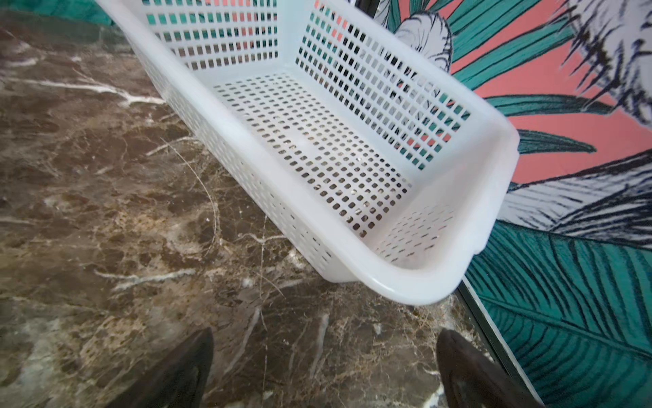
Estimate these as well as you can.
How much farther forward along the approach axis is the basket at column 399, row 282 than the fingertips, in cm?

1.8 centimetres

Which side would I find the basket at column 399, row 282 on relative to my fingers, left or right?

Right

